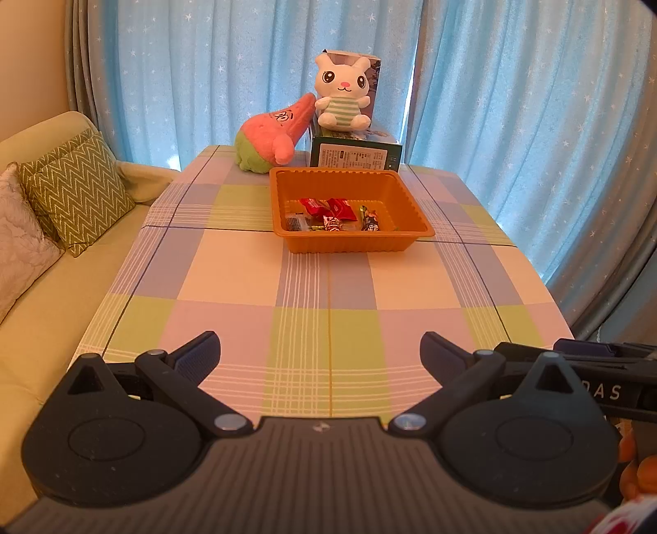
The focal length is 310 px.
The nearer to the camera, of the spot at pixel (x=225, y=142) and the spot at pixel (x=347, y=266), is the spot at pixel (x=347, y=266).
From the viewpoint of this photo, the spot at pixel (x=322, y=211) is 55.2cm away.
When the spot at pixel (x=514, y=273) and the spot at pixel (x=303, y=16) are compared by distance to the camera, the closer is the spot at pixel (x=514, y=273).
The spot at pixel (x=153, y=378) appears at a camera distance of 7.4cm.
